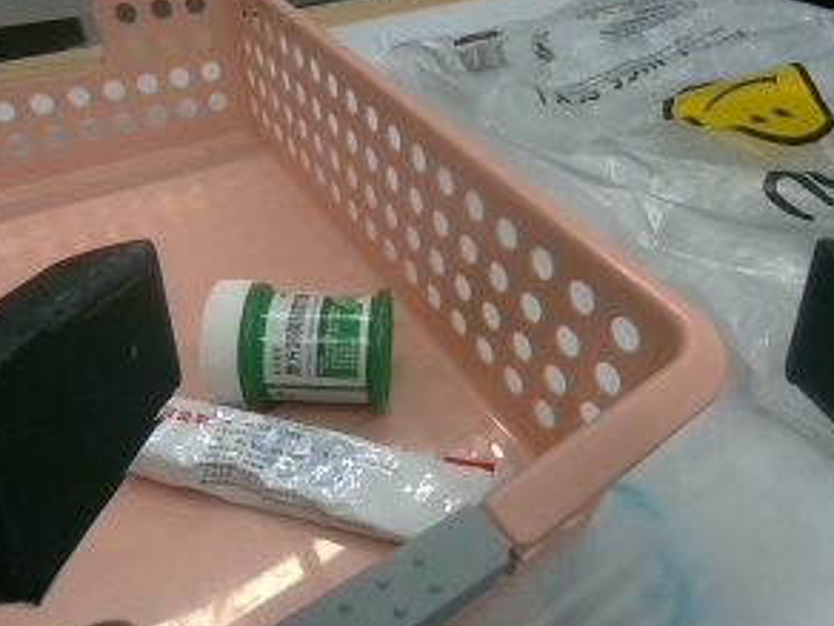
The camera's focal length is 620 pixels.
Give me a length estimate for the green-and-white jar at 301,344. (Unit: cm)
5.4
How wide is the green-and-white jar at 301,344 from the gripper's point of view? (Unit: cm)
3.3
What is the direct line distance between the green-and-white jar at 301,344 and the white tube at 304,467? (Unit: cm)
3.5
